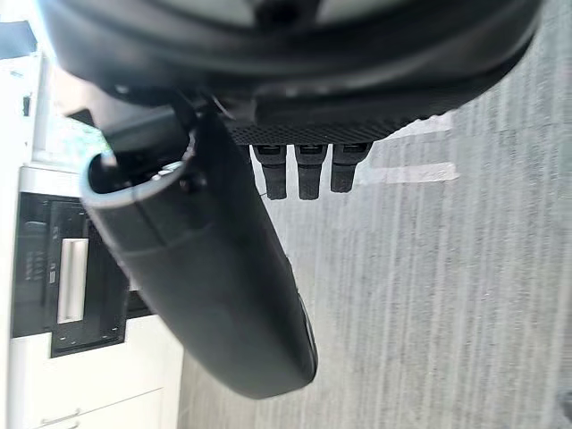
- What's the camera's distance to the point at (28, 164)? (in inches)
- 41.4 in
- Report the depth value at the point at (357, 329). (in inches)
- 30.8 in
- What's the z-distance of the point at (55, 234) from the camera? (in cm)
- 112.4 cm
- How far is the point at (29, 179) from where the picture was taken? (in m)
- 1.054 m
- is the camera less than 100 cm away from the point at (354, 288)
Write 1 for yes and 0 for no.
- 1
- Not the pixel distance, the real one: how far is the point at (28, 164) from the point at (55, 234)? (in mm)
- 294 mm
